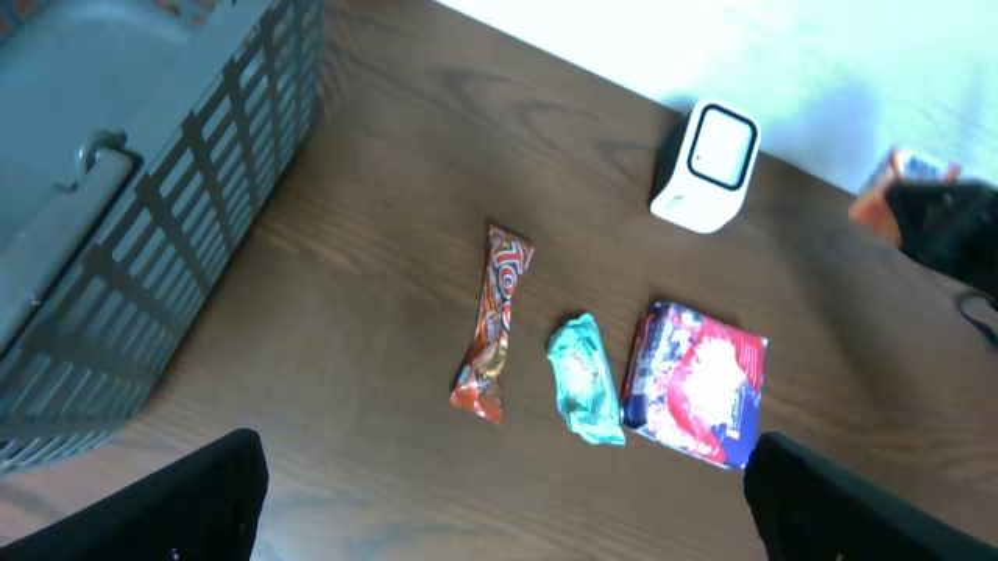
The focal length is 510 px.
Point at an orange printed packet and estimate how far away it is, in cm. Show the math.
Location: (476, 395)
Edge pixels: (475, 411), (509, 234)
Apparent size = √((509 - 475)² + (411 - 234)²) = 180 px
Physical size ≈ 17.0 cm
Distance from the camera = focal length × physical size / apparent size = 510 × 17.0 / 180 = 48.2 cm
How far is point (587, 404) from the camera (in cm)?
46.0
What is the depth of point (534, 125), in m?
0.57
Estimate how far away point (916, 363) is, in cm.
61.6
